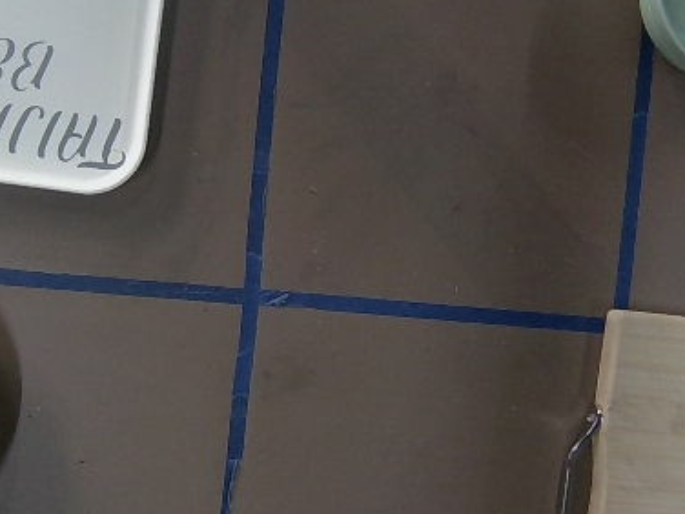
### Need to know how much deeper pixel (642, 186) is than pixel (20, 50). Measure in cm. Use a full sentence.
Taking pixel (20, 50) as the reference, pixel (642, 186) is farther away by 7.3 cm.

### How far is pixel (70, 95) from where the picture was taken? Measure in cm. Use a full sentence.
The camera sees pixel (70, 95) at a depth of 48.6 cm.

### What's the distance from my viewpoint to pixel (337, 358)? Measure in cm. Use a full sentence.
Pixel (337, 358) is at a depth of 52.4 cm.

### So how far is pixel (20, 50) from pixel (106, 17)? Measure in cm. Use a full sentence.
Pixel (20, 50) and pixel (106, 17) sit about 5.4 cm from each other.

### What's the range from the camera to pixel (627, 102)? Measure in cm. Use a full sentence.
From where the picture was taken, pixel (627, 102) is about 54.8 cm away.

